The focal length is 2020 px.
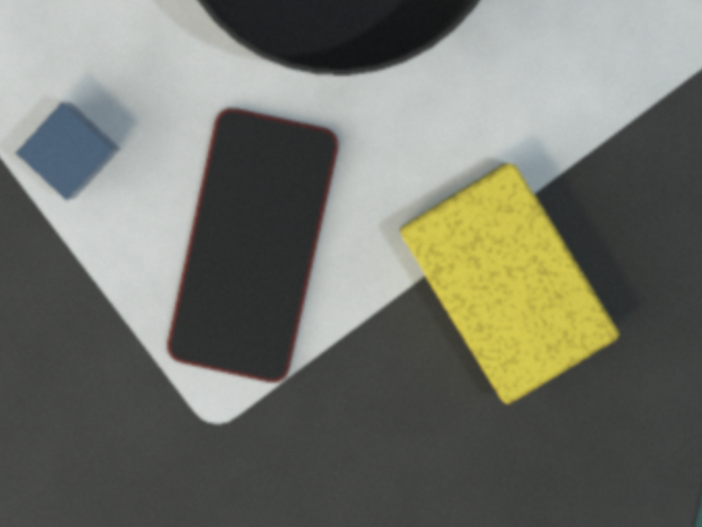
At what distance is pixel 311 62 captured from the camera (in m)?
1.10

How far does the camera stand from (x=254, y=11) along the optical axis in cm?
109.6

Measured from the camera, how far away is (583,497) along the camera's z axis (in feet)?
3.67

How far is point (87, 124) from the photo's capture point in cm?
107.0

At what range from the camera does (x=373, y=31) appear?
3.598ft

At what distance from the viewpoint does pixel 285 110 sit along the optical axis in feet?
3.62
